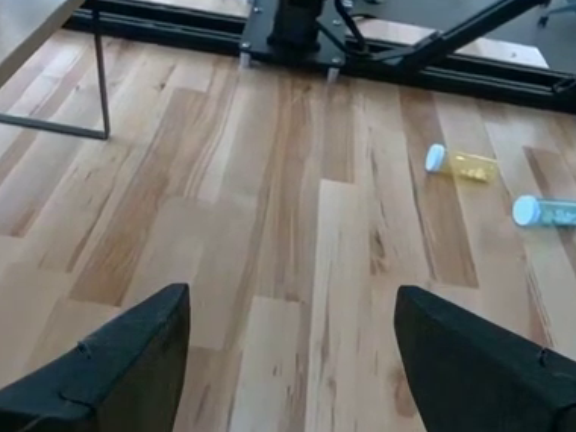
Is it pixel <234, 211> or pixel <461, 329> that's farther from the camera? pixel <234, 211>
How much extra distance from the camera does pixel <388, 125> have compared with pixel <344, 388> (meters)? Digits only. 0.229
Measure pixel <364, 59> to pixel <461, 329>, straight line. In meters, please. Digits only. 0.553
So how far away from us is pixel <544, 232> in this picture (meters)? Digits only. 0.455
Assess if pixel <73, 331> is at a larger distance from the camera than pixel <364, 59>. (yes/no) No.
